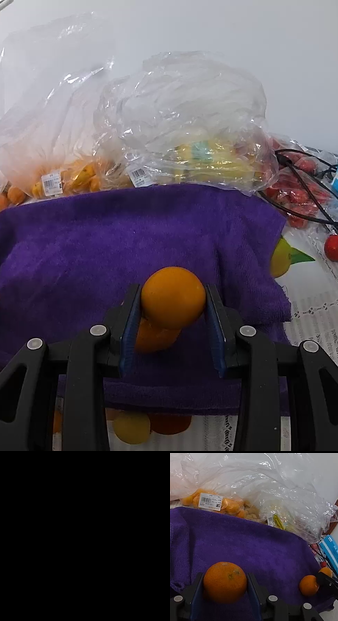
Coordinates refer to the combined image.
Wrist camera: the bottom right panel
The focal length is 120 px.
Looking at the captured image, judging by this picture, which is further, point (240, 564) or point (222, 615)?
point (240, 564)

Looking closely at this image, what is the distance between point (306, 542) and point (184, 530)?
0.317 meters

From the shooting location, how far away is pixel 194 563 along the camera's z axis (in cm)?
14.8

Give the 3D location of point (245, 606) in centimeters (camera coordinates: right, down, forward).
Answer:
(-0.6, 9.1, 13.9)

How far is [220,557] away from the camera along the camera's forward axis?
181mm

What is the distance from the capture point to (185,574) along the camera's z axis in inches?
4.74

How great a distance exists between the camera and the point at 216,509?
10.49 inches

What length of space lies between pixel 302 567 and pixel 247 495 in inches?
8.72

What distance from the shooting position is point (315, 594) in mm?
223

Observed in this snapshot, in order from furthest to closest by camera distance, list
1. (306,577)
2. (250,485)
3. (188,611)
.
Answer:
(250,485) → (306,577) → (188,611)

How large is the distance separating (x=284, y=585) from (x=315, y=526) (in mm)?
203

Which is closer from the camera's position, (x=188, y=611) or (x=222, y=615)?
(x=188, y=611)

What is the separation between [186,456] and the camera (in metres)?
0.127

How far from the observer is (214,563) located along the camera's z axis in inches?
6.59

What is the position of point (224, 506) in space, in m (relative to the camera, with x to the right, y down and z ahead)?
(-0.067, -0.073, 0.270)

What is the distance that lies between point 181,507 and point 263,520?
0.195m

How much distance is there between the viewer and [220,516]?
217 millimetres

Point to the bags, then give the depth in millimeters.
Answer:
(219, 503), 268 millimeters
